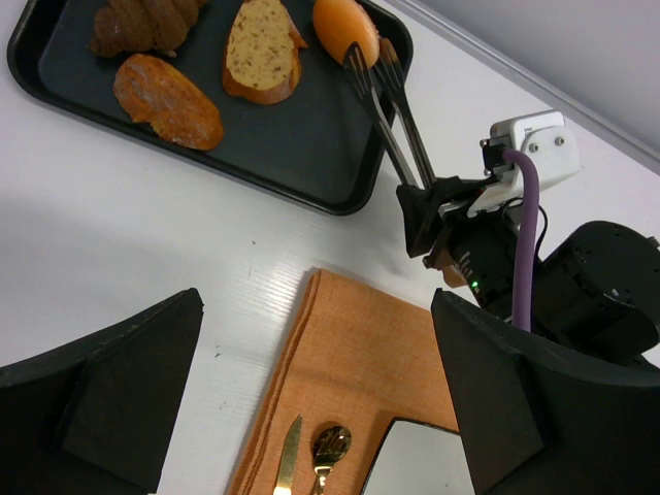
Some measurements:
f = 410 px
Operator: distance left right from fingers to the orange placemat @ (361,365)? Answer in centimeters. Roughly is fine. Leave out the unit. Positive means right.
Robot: +4
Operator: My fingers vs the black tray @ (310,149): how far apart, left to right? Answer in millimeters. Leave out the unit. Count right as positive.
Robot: -16
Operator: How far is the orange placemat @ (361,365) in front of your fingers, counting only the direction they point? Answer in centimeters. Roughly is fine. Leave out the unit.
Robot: 10
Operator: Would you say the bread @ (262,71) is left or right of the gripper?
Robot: left
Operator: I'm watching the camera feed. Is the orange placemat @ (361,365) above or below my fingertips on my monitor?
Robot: below
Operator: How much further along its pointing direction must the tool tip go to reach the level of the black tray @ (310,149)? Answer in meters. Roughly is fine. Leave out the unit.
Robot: 0.28
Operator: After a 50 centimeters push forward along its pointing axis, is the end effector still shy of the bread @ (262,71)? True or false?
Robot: false
